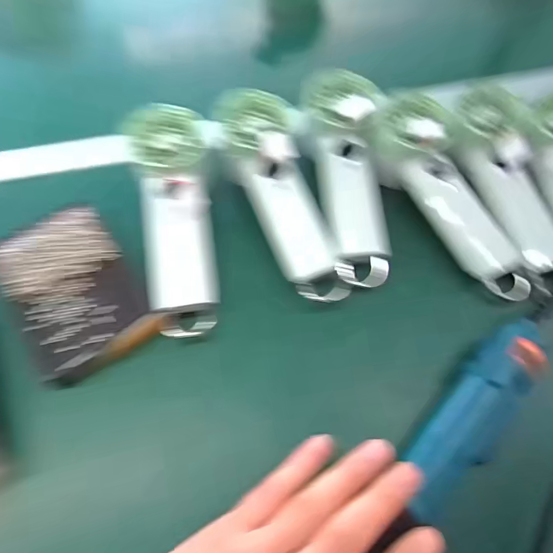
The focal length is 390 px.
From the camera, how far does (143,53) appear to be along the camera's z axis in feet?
3.757

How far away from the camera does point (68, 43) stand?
1095 millimetres

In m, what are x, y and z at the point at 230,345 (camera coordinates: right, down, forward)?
(-0.064, 0.097, 0.543)

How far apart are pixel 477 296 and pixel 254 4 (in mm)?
1062

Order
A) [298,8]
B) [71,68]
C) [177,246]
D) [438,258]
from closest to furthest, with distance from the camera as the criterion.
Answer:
[177,246] < [438,258] < [298,8] < [71,68]

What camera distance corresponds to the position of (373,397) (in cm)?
42.9

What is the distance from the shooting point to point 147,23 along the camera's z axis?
42.79 inches

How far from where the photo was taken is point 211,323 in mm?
296

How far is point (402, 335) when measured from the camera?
39.5cm

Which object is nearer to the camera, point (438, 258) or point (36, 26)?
point (438, 258)

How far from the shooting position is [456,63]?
78.4 centimetres

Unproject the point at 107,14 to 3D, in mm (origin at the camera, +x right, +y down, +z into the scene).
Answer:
(-461, -714, 1059)

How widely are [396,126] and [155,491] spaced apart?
523 mm

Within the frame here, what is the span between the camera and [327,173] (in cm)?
34.8

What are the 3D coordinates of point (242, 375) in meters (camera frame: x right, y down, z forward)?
(-0.047, 0.136, 0.537)

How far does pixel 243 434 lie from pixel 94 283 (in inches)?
12.64

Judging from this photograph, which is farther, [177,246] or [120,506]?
[120,506]

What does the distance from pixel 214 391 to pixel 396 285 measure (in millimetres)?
294

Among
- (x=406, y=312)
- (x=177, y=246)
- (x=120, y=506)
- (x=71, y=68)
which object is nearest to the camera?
(x=177, y=246)

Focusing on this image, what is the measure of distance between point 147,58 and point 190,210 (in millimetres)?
1069

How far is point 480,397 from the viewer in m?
0.258

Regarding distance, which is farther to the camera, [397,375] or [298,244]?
[397,375]

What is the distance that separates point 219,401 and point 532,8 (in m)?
0.888
